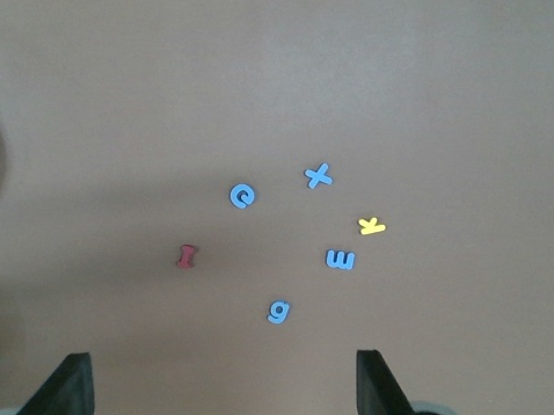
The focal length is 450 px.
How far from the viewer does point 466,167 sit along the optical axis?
0.611 m

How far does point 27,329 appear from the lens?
631 mm

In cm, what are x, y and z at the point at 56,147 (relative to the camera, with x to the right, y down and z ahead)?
(-29.6, -8.0, 58.3)

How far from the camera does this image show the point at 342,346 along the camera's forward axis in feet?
2.150

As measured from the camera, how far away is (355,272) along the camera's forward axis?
2.080ft

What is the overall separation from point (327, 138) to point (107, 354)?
439mm

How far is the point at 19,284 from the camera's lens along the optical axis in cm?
61.7

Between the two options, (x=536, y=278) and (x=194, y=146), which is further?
(x=536, y=278)

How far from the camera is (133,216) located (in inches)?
23.83

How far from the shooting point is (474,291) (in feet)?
2.123

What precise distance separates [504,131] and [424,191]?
130 millimetres

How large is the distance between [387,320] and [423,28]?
398mm

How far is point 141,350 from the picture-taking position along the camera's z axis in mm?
644

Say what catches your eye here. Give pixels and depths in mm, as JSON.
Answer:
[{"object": "blue letters", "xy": [278, 313], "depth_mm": 635}]

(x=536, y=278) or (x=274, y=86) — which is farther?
(x=536, y=278)

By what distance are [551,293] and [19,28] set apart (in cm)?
80.7

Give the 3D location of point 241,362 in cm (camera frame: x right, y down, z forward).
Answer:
(-5.2, 22.4, 65.4)
